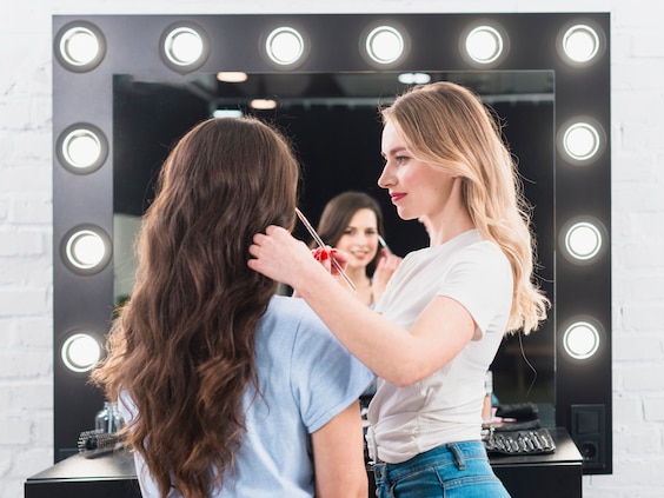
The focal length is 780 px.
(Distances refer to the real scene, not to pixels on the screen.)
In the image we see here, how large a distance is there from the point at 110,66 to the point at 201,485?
121 cm

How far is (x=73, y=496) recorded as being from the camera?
1.45 metres

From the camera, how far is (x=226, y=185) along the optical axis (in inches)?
36.0

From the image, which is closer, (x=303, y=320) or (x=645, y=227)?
(x=303, y=320)

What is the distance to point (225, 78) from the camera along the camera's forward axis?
1.84 meters

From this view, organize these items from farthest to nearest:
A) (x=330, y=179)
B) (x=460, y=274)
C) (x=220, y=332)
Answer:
(x=330, y=179)
(x=460, y=274)
(x=220, y=332)

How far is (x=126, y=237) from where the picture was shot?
6.01ft

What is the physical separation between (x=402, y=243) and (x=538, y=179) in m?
0.36

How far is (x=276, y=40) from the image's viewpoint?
6.05 ft

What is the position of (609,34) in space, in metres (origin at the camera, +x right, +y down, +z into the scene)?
(0.66, -0.51, 1.85)

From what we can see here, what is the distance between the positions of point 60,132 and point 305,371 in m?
1.16

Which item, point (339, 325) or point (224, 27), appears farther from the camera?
point (224, 27)

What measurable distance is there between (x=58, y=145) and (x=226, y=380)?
3.71 ft

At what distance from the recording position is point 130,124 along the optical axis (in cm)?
183

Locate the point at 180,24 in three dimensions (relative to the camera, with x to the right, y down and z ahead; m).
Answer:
(-0.36, -0.53, 1.83)

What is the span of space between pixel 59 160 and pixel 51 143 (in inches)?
5.3

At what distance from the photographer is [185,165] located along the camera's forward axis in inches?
36.7

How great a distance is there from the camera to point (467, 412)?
1.14m

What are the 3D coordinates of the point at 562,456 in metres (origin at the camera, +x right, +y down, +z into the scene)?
(0.45, 0.41, 1.52)

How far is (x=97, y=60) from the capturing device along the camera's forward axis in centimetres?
183

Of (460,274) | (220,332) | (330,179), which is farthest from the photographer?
(330,179)

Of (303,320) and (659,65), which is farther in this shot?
(659,65)

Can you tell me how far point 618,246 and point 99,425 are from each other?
132 cm
